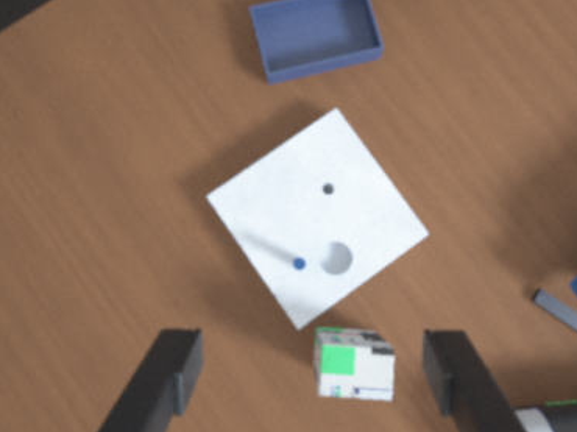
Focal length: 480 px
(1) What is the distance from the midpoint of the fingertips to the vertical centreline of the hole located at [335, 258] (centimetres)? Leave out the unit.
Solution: 4
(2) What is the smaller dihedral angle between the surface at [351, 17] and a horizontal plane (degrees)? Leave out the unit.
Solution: 0
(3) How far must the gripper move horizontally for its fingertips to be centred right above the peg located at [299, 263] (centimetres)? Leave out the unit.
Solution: 2
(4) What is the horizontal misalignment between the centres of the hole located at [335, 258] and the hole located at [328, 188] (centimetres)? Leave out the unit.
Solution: 5
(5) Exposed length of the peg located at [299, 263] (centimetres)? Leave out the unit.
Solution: 3
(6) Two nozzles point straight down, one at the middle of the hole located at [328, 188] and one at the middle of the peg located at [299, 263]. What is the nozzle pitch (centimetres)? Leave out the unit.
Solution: 5
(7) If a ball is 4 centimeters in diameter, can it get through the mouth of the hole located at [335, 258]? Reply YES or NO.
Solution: NO
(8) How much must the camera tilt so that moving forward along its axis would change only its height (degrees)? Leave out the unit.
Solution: 4
